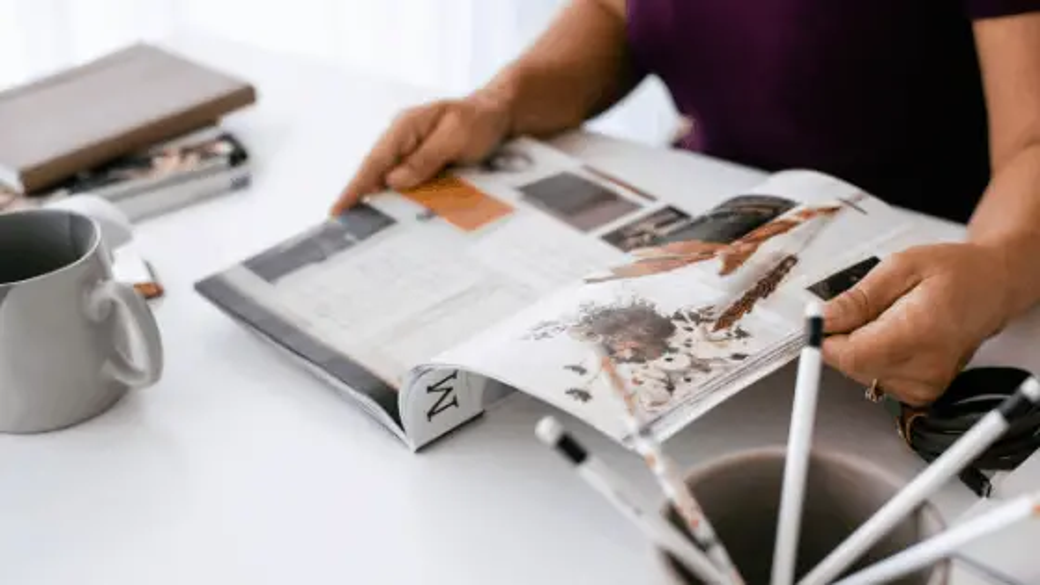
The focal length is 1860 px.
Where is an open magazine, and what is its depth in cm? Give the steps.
Position in the image: (554, 290)
Endpoints: (220, 307), (905, 246)
Apparent span = √((905 − 220)² + (307 − 246)²) = 688 px
Real span ≈ 39.0 cm
Depth = focal length × real span / apparent span = 1860 × 39.0 / 688 = 105.4 cm
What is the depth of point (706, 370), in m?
0.94
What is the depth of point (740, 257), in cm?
103.2
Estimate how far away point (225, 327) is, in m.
1.10
